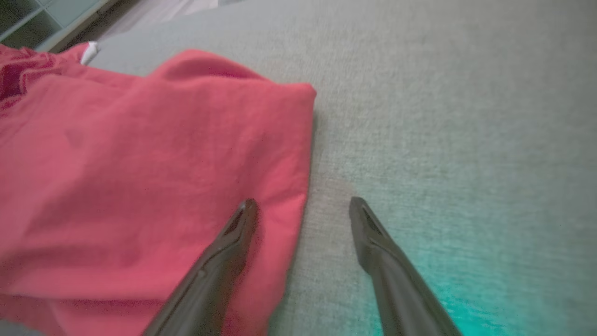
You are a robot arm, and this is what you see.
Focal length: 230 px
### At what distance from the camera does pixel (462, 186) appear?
94 millimeters

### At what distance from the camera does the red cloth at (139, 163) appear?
97 millimeters

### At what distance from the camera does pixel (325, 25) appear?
179 millimeters

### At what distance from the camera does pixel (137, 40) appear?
305 millimeters

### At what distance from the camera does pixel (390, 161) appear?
107 millimeters

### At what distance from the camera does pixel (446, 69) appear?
124 millimeters

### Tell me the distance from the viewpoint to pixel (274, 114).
108 millimeters

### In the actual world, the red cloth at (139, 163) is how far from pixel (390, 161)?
111 millimeters

